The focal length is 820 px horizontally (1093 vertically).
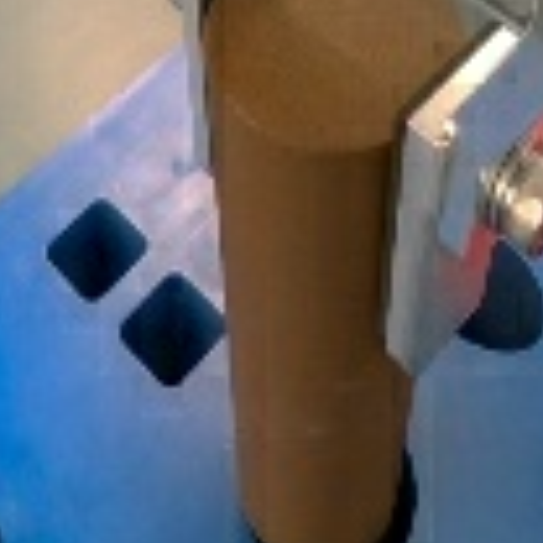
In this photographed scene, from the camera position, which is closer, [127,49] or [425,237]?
[425,237]

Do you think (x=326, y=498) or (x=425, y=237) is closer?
(x=425, y=237)

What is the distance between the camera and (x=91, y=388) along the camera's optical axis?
21.6cm

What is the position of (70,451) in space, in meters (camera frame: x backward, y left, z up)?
(-0.207, 0.051, -0.035)

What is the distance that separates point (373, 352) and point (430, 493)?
0.07 m

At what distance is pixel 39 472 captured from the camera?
0.20 m

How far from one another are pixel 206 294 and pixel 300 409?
0.286 ft

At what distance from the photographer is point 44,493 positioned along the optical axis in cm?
20.1

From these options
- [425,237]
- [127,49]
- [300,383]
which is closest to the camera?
[425,237]

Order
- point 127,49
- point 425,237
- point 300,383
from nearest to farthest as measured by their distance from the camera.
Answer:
point 425,237 < point 300,383 < point 127,49

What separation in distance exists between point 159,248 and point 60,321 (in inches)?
1.28

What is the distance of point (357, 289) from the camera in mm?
130

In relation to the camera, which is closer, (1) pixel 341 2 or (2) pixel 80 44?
(1) pixel 341 2

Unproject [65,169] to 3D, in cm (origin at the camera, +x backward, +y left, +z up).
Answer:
(-25.6, 6.3, 2.3)

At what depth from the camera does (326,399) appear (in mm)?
146

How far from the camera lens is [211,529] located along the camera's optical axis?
0.642 feet

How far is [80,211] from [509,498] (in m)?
0.14

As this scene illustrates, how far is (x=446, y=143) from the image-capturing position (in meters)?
0.11

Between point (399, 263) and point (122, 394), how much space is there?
11.3cm

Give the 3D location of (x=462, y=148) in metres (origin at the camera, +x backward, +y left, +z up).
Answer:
(-0.107, -0.025, 0.012)

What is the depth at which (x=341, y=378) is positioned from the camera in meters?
0.14

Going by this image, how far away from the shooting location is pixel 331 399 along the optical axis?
146mm

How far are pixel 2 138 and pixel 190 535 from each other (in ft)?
0.61
